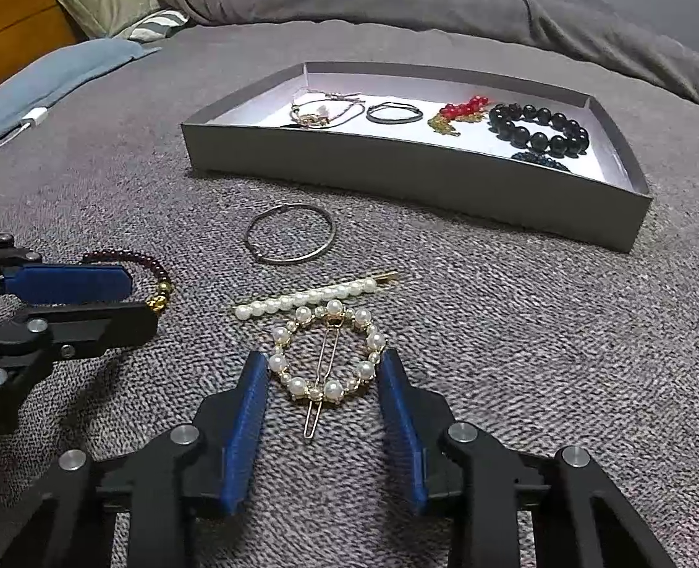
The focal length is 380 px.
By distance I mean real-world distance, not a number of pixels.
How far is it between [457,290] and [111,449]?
0.483 feet

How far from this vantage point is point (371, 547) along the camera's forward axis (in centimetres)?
9.0

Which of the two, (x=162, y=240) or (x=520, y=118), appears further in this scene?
(x=520, y=118)

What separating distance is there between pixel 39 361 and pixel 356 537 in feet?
0.351

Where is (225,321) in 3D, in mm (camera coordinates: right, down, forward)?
(-49, 15, 144)

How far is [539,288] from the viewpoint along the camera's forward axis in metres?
0.152

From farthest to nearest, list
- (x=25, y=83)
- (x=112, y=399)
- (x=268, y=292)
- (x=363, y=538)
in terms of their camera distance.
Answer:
(x=25, y=83) → (x=268, y=292) → (x=112, y=399) → (x=363, y=538)

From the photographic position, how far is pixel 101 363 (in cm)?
12.9

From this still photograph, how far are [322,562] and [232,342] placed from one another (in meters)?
0.085

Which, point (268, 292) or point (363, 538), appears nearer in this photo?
point (363, 538)

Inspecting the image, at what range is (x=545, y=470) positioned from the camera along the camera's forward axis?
6.9 centimetres

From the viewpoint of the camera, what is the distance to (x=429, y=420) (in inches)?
3.40

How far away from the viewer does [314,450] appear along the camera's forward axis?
109 mm

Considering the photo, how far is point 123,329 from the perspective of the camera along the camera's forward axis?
12.2 centimetres

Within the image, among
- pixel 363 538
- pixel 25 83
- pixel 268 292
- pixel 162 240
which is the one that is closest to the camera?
pixel 363 538

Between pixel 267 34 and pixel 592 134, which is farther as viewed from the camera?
pixel 267 34

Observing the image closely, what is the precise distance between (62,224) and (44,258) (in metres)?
0.037

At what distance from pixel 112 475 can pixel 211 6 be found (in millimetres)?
1155

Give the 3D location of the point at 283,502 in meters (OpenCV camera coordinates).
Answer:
(-0.018, 0.065, 0.098)

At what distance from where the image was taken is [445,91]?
0.318 metres

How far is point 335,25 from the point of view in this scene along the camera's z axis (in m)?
0.661

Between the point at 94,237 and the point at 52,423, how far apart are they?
12.4 cm

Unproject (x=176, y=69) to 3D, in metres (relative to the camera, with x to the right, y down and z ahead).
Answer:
(-0.284, -0.359, 0.514)
